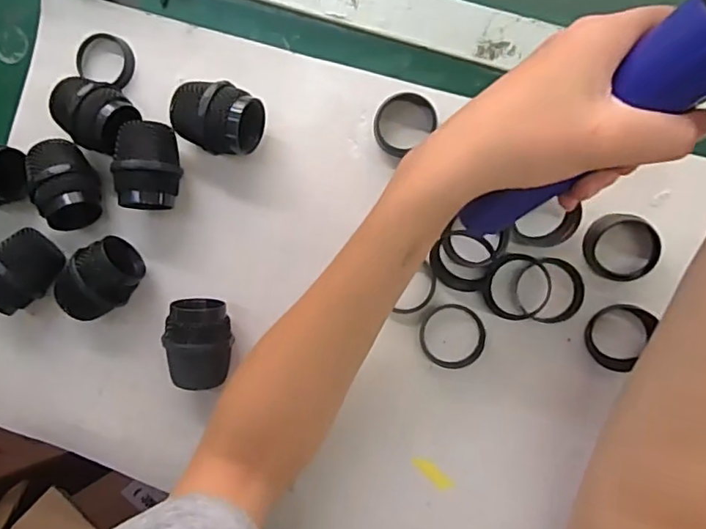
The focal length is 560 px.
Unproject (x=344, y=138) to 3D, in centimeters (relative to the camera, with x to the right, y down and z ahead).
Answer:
(-0.7, -9.1, 41.1)

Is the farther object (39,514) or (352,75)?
(39,514)

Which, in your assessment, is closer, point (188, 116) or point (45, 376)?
point (188, 116)

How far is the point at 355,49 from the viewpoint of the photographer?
415 millimetres

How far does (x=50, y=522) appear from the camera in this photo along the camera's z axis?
61.5 cm

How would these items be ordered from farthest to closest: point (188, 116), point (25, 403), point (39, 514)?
point (39, 514) → point (25, 403) → point (188, 116)

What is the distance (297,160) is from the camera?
41.2 cm

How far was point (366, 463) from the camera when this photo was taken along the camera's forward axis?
1.320 ft

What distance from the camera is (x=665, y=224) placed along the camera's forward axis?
0.39 metres

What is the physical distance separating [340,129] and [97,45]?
0.650 feet

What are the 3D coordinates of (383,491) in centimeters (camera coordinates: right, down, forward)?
(2.1, 16.3, 40.1)

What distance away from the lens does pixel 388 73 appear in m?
0.41

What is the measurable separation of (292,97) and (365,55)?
0.198 feet

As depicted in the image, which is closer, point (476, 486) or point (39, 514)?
point (476, 486)

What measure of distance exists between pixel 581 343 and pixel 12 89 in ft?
1.53

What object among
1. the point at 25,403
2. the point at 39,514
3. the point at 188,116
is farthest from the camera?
the point at 39,514

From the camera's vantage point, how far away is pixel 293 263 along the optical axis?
40.3cm

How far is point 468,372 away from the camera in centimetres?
40.0

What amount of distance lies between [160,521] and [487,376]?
23.3 centimetres

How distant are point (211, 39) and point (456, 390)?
1.029 ft

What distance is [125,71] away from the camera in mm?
416

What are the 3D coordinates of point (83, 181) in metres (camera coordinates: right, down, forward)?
(-0.196, -0.061, 0.395)

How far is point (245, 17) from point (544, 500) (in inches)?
15.88
